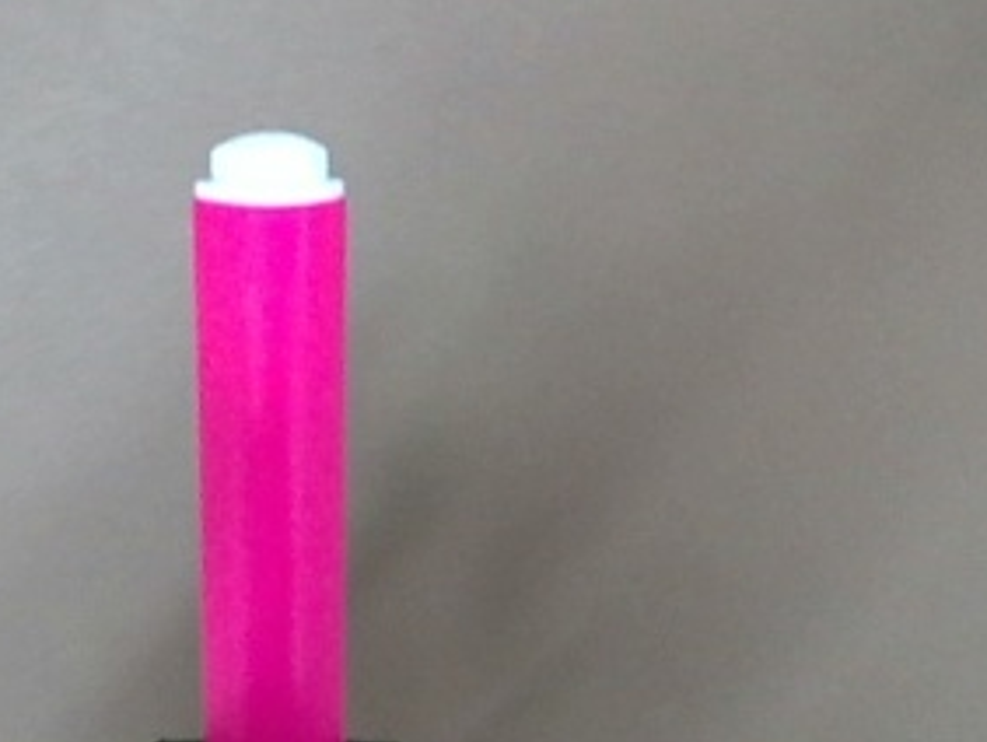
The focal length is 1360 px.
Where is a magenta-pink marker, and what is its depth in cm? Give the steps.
Position in the image: (274, 470)
Edges: (204, 635), (344, 635)
Size in the image = 344 - 204 = 140 px
Physical size: about 1.4 cm
Depth = focal length * physical size / size in the image = 1360 * 1.4 / 140 = 13.6 cm
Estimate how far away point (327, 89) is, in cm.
34.6
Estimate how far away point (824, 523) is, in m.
0.36
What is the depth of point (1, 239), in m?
0.34
